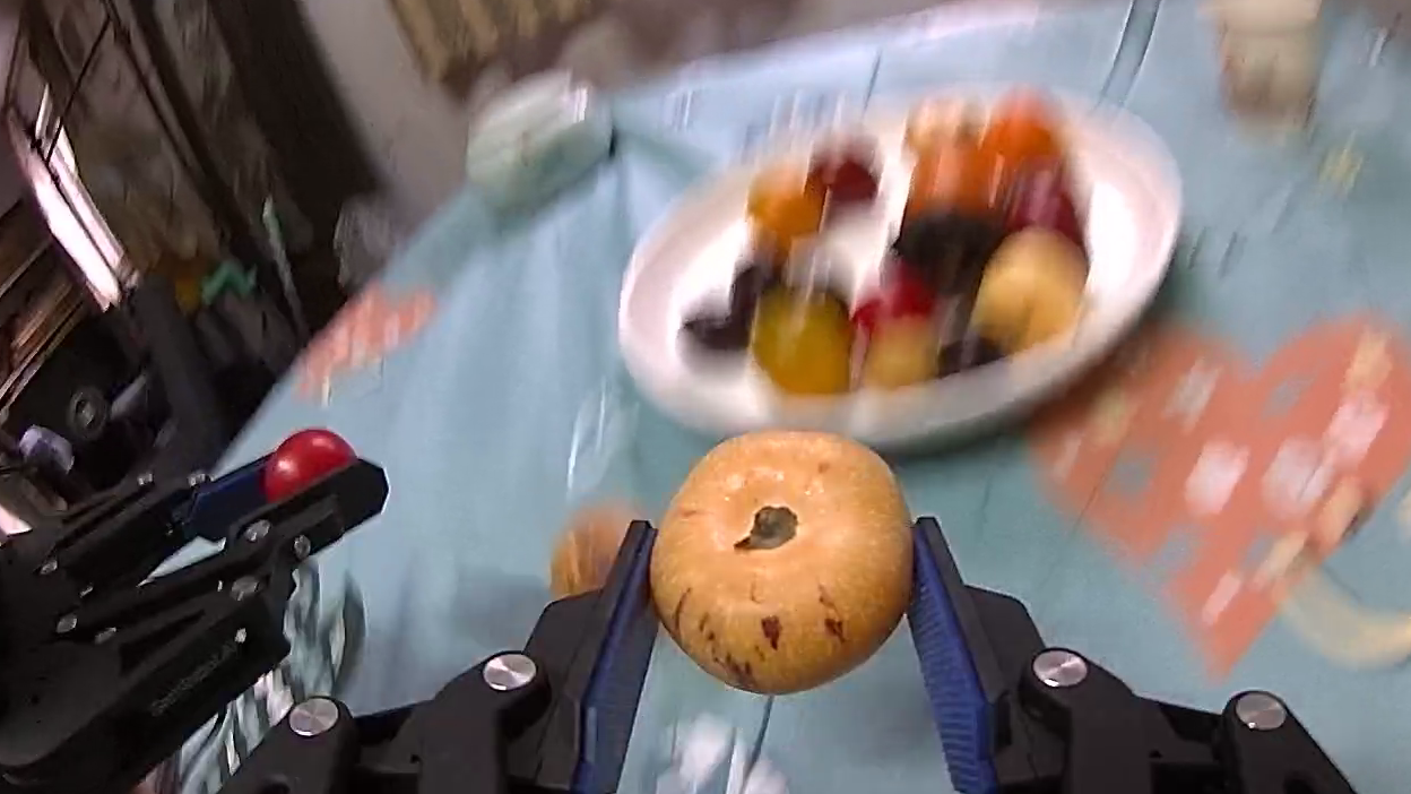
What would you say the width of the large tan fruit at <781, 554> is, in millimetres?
41 millimetres
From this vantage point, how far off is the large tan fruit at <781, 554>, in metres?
0.103 metres
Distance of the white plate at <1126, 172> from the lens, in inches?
11.3 inches
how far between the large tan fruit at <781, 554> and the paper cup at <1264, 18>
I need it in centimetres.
34.6 centimetres
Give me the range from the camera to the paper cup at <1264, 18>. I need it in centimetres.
25.5 centimetres
